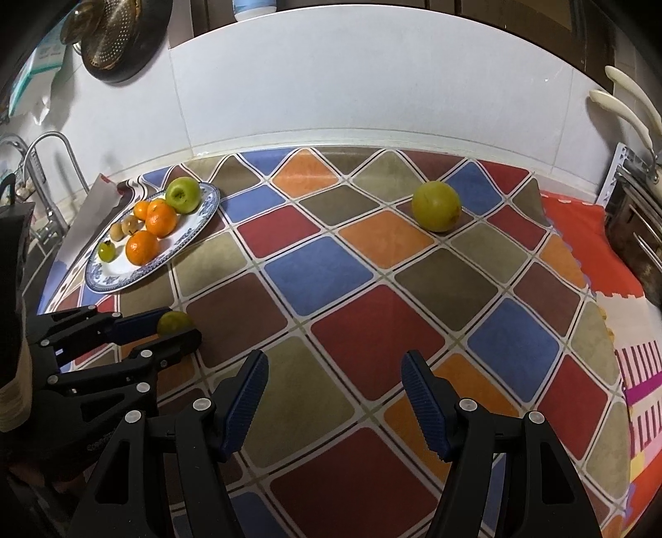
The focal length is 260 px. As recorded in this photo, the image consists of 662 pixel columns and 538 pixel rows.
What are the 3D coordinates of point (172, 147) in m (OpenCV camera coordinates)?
(-0.277, -0.235, 0.324)

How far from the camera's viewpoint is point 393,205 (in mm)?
270

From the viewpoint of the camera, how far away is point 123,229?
0.26 meters

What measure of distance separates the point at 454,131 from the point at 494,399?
32.3 cm

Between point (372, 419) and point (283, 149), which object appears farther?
point (283, 149)

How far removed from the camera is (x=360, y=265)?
21.0cm

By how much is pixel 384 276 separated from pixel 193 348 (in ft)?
0.50

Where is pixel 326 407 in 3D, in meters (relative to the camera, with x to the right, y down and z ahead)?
(-0.005, 0.071, 0.137)

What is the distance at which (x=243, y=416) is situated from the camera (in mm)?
79

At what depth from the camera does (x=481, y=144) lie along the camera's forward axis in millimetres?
276

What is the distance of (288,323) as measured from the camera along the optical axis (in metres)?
0.18

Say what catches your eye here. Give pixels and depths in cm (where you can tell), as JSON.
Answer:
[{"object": "white tiled wall", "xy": [331, 104], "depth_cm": 27.2}, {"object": "blue-and-white plate", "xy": [207, 207], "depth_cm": 27.2}, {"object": "larger yellow-green fruit", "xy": [436, 207], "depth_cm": 21.0}, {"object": "faucet", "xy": [42, 190]}, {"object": "colander", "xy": [111, 37]}]

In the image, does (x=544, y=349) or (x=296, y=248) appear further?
(x=296, y=248)

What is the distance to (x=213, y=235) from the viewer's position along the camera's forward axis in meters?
0.25

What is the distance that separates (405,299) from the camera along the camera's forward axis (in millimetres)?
185

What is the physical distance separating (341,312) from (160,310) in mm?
134

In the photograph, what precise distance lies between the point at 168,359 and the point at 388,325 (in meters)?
0.14

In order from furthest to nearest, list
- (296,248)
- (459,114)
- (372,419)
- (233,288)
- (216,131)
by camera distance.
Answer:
(216,131) → (459,114) → (296,248) → (233,288) → (372,419)
